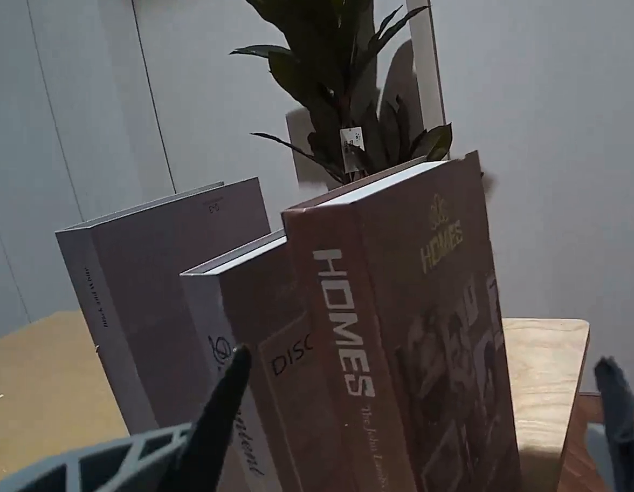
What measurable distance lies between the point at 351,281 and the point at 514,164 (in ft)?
5.20

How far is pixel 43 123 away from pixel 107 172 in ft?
1.21

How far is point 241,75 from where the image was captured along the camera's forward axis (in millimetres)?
2101

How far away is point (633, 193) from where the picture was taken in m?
1.48

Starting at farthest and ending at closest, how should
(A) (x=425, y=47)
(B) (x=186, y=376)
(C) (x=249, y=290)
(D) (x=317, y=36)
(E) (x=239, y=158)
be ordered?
(E) (x=239, y=158)
(A) (x=425, y=47)
(D) (x=317, y=36)
(B) (x=186, y=376)
(C) (x=249, y=290)

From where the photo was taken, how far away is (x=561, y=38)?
1.48 m

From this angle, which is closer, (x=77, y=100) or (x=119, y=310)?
(x=119, y=310)

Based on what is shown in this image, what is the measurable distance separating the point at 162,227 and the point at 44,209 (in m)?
2.27

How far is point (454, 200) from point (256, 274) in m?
0.12

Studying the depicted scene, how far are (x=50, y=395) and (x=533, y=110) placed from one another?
1.48 meters

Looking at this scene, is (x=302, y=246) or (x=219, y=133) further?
(x=219, y=133)

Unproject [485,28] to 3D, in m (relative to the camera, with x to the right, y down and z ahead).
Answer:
(0.512, -0.691, 1.593)

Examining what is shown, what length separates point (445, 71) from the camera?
170.0 cm

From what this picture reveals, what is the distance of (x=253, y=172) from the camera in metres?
2.20

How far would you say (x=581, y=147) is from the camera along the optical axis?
1530 mm

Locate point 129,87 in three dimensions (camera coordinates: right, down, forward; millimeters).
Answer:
(-789, -662, 2276)

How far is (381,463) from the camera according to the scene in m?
0.26

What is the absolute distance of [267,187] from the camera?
2.17 meters

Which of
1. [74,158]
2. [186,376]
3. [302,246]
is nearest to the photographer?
[302,246]

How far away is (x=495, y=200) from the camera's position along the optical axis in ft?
5.65

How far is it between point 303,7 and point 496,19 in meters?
0.63

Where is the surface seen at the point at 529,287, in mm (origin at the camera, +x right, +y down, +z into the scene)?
(730, 139, 1739)

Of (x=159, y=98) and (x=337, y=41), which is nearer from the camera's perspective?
(x=337, y=41)
